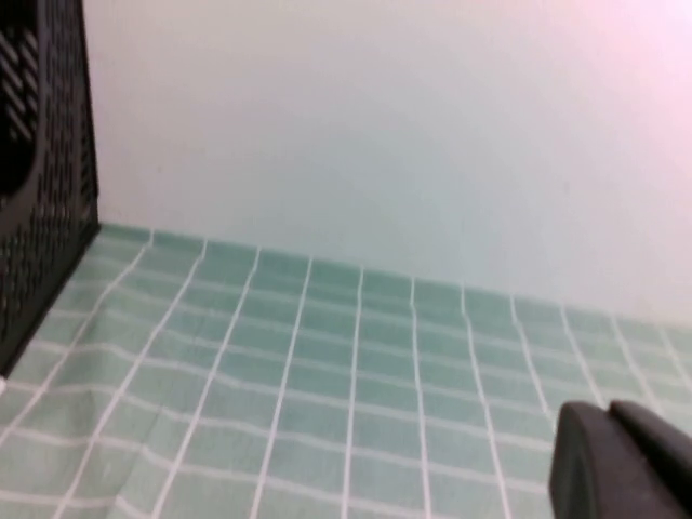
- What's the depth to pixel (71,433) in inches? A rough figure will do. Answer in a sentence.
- The camera is separated from pixel (71,433) by 14 in.
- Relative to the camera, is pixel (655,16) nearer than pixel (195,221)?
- yes
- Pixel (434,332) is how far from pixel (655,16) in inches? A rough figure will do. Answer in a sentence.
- The direct distance between pixel (655,16) and pixel (434,332) works out to 11 in.
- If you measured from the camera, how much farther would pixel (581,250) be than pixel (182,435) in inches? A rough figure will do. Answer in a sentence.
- The range offset of pixel (581,250) beyond pixel (182,435) is 8 in.
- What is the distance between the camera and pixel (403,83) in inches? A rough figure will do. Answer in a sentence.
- In camera coordinates, pixel (403,83) has a depth of 19 in.
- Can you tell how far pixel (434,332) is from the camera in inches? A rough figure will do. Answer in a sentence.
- Relative to the camera, pixel (434,332) sits at a depth of 21 in.
